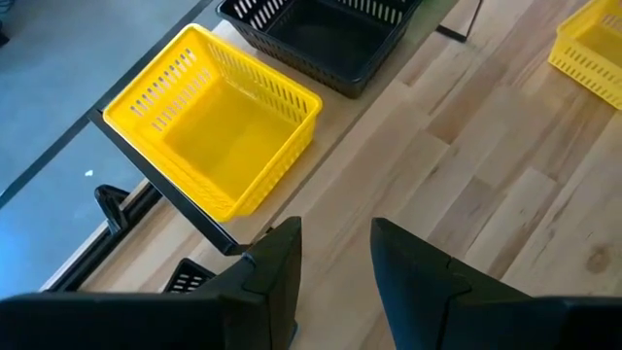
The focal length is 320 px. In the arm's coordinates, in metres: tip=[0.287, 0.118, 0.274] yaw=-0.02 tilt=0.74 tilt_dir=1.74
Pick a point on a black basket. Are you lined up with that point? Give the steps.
Black basket: pixel (190, 275)
Going straight down, the gripper lands at: (364, 280)
Offset right in the picture ≈ -0.206 m
Offset up in the picture ≈ 0.007 m
Picture right, in the arm's axes = (cos(yaw), sin(yaw)) = (cos(-0.02), sin(-0.02)) = (1.000, -0.020)
Picture up, in the arm's axes = (-sin(yaw), cos(yaw)) = (0.020, 1.000)
Move = offset right × picture right + offset up × picture up = -0.206 × (1.000, -0.020) + 0.007 × (0.020, 1.000) = (-0.206, 0.011) m
Goal = tip + move = (0.287, 0.118) + (-0.206, 0.011) = (0.081, 0.129) m
Distance to move = √((-0.206)² + 0.011²) = 0.206 m
Lined up (within 0.02 m)? 0.206 ≥ 0.02, so no
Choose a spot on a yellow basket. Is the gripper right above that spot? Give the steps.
Yellow basket: pixel (212, 115)
Going straight down, the gripper lands at: (364, 280)
Offset right in the picture ≈ -0.139 m
Offset up in the picture ≈ 0.153 m
Picture right, in the arm's axes = (cos(yaw), sin(yaw)) = (cos(-0.02), sin(-0.02)) = (1.000, -0.020)
Picture up, in the arm's axes = (-sin(yaw), cos(yaw)) = (0.020, 1.000)
Move = offset right × picture right + offset up × picture up = -0.139 × (1.000, -0.020) + 0.153 × (0.020, 1.000) = (-0.136, 0.156) m
Goal = tip + move = (0.287, 0.118) + (-0.136, 0.156) = (0.151, 0.274) m
Distance to move = √((-0.136)² + 0.156²) = 0.207 m
Lined up (within 0.02 m)? 0.207 ≥ 0.02, so no
